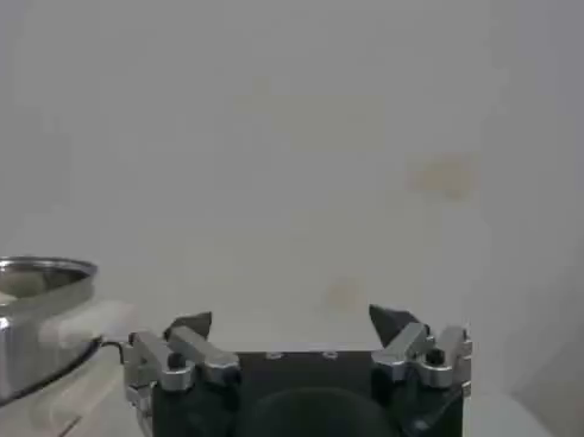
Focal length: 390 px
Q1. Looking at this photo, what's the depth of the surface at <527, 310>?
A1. 601mm.

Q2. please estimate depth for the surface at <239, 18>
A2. 588mm.

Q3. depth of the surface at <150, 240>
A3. 617mm.

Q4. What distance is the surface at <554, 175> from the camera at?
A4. 586mm.

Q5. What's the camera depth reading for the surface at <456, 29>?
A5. 578mm.

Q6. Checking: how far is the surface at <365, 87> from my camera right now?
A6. 587mm.

